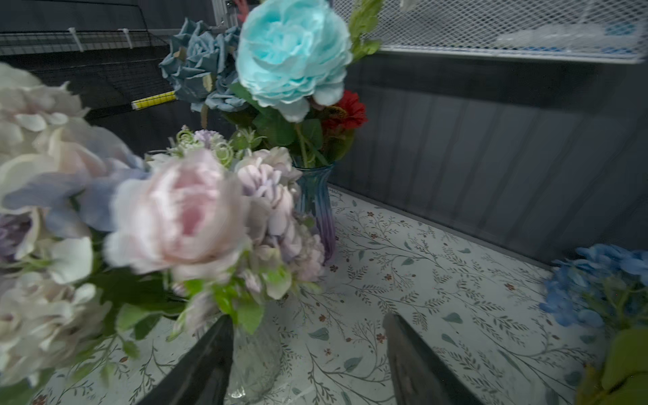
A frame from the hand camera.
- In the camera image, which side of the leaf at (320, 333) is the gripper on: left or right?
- left
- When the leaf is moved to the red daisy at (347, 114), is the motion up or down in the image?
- up
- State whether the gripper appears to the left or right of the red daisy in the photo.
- left
